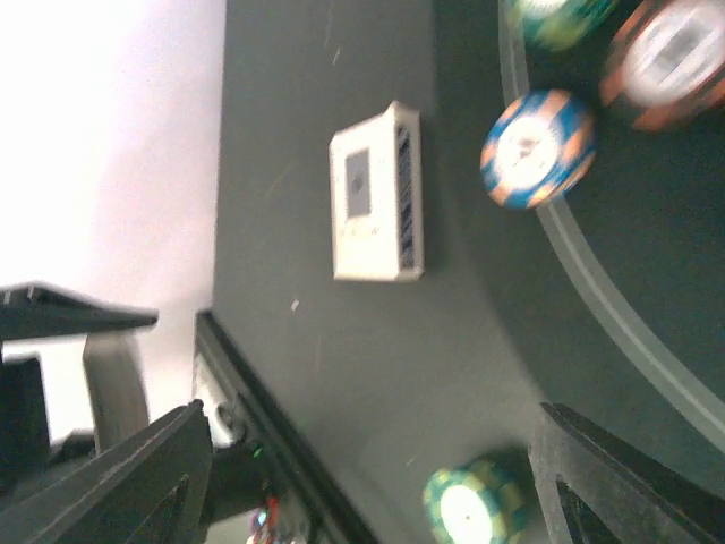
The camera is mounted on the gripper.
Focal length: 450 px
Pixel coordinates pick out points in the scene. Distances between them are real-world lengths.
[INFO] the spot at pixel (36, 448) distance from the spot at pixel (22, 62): 46.8 cm
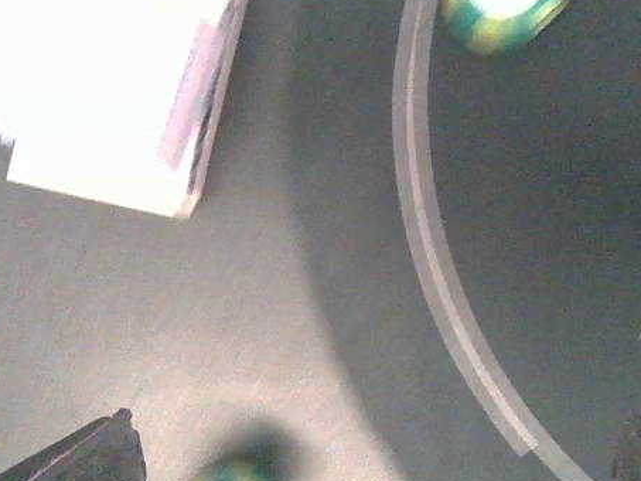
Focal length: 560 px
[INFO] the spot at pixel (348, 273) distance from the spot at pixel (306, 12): 10.1 cm
